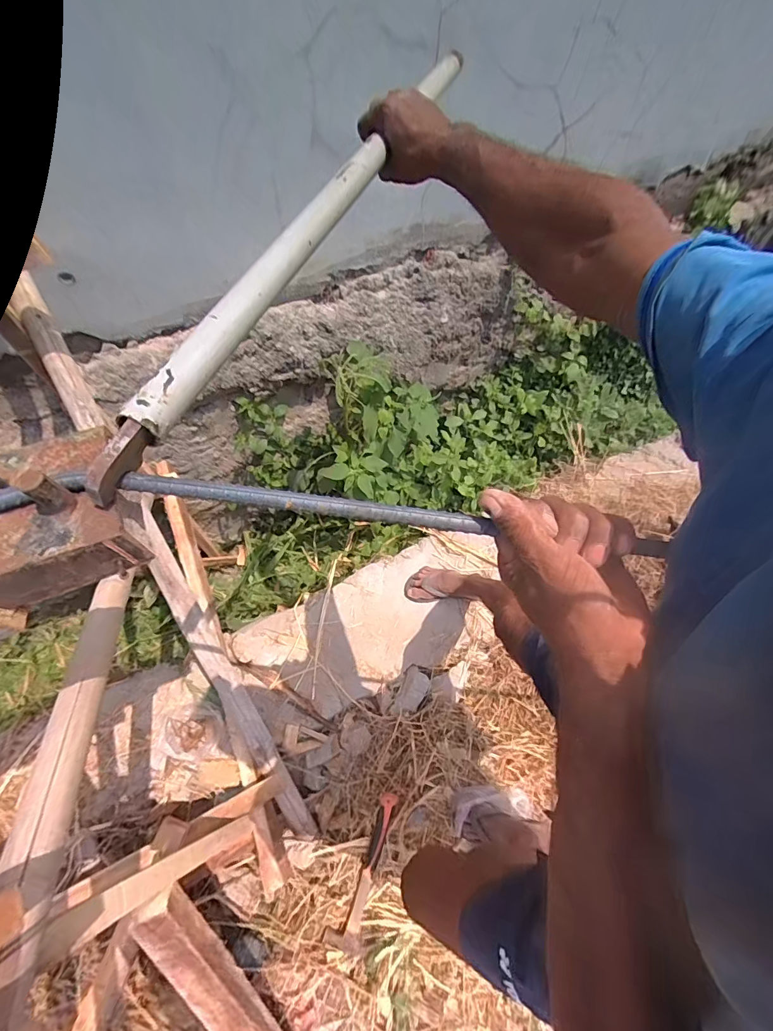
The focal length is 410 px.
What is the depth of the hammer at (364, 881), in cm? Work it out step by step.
Edges: (385, 793), (344, 954)
Real size across the line of sight ≈ 39.5 cm
Size in pixels = √((385 − 344)² + (954 − 793)²) = 166 px
Depth = focal length × real size / size in pixels = 410 × 39.5 / 166 = 97.6 cm
